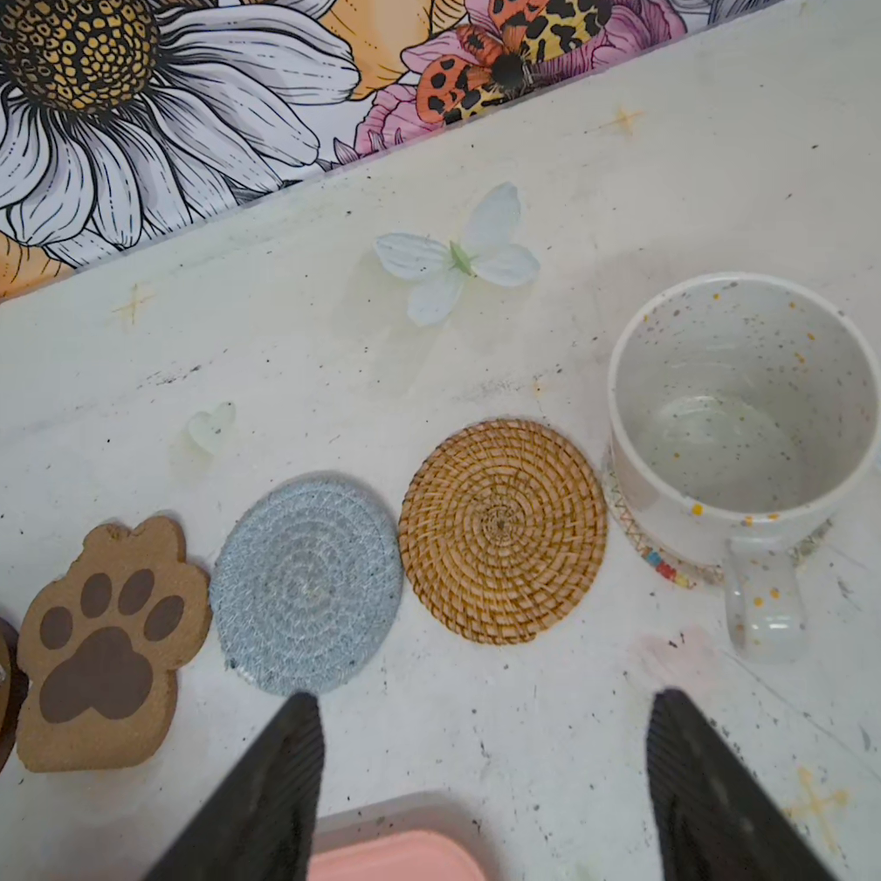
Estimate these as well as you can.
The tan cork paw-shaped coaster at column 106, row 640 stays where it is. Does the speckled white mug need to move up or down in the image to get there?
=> Down.
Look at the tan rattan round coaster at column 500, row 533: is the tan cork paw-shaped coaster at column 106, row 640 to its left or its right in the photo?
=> Left.
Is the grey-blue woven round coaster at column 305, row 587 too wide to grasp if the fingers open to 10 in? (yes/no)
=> No.
